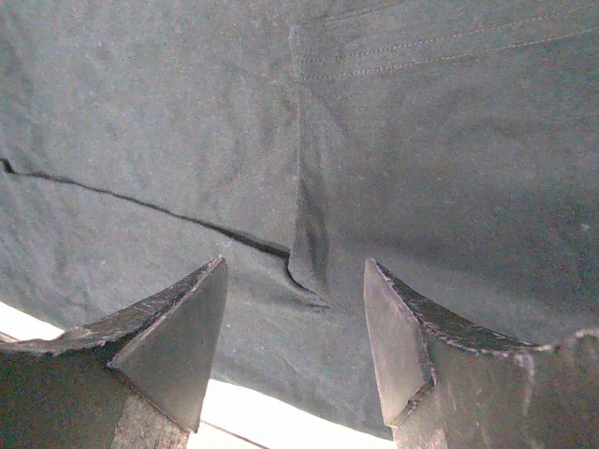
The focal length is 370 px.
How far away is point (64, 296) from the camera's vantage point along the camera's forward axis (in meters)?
0.318

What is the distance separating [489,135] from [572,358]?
11.9 cm

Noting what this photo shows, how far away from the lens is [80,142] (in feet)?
0.762

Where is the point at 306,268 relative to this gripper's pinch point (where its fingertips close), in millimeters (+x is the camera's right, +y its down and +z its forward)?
(5, 6, 46)

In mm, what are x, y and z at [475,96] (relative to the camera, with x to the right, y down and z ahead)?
(62, -46, 134)

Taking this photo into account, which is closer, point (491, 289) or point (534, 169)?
point (534, 169)

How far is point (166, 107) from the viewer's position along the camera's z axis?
7.61 inches

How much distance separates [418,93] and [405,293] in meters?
0.080

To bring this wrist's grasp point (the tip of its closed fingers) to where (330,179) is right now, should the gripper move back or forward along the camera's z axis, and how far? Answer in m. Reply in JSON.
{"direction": "forward", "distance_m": 0.021}

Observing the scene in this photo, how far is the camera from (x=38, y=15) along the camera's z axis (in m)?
0.206

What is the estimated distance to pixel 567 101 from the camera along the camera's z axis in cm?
12.4

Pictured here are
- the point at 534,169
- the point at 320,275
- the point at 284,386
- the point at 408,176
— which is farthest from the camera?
the point at 284,386

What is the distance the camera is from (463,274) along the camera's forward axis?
0.530 ft

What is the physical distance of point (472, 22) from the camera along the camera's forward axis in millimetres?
126

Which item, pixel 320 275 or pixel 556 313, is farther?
pixel 320 275

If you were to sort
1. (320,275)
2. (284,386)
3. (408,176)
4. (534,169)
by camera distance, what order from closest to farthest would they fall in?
(534,169) < (408,176) < (320,275) < (284,386)

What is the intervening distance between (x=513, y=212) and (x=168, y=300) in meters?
0.129

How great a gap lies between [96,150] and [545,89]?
0.237 m

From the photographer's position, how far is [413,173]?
0.154 metres

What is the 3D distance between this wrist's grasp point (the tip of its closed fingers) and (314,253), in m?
0.041

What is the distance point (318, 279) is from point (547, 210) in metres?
0.108

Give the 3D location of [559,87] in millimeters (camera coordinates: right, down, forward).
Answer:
(85, -46, 123)

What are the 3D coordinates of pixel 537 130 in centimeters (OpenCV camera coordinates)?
(8.2, -3.3, 13.0)

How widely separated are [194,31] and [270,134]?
0.059 meters

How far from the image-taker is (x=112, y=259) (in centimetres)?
26.4

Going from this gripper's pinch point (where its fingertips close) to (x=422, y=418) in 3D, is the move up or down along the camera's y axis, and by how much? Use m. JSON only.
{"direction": "down", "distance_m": 0.020}

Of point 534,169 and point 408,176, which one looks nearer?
point 534,169
